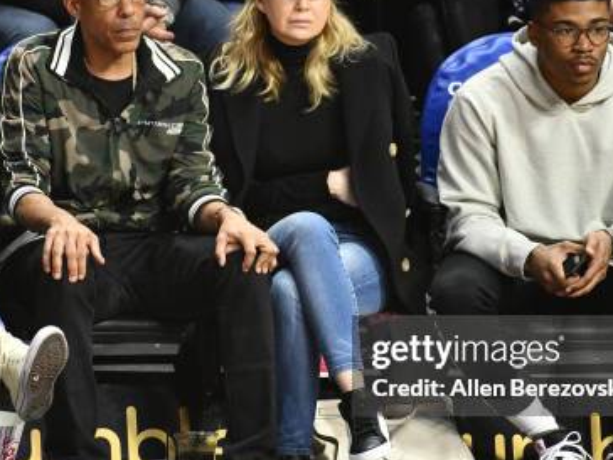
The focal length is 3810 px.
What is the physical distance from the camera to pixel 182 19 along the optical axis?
43.0 ft

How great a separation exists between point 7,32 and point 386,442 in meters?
2.70

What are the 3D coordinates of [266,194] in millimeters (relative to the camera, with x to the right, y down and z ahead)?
(-117, -105, 11297)

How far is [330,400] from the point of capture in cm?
1108

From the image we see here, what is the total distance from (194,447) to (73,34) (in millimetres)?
1236

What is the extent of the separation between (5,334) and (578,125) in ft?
7.60

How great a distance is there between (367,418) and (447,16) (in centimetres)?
300

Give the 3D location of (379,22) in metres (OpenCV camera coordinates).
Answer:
(0.26, -0.75, 13.72)

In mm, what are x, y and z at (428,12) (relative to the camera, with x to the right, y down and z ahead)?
(430, -765, 13425)

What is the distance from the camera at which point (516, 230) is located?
11.4m

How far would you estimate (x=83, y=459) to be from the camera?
10.0 meters

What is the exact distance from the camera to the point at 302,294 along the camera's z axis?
10523mm

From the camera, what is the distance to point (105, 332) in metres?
10.7

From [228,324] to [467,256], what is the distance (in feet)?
3.69

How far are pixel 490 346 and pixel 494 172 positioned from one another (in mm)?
640

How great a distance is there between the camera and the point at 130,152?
10785mm

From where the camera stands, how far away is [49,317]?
10124mm

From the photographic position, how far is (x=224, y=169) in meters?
11.3
